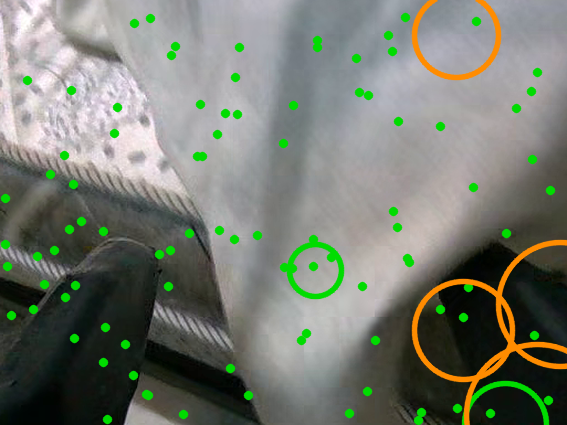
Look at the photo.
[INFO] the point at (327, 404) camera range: 8.0 centimetres
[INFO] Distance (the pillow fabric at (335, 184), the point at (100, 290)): 4.2 centimetres
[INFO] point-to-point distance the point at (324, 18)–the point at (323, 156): 2.1 centimetres
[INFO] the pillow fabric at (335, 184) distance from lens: 7.5 centimetres
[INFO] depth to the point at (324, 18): 7.1 centimetres
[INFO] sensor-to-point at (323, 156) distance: 7.6 centimetres
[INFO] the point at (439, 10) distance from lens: 6.4 centimetres
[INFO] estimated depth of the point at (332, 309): 7.6 centimetres
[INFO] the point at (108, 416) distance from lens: 7.2 centimetres
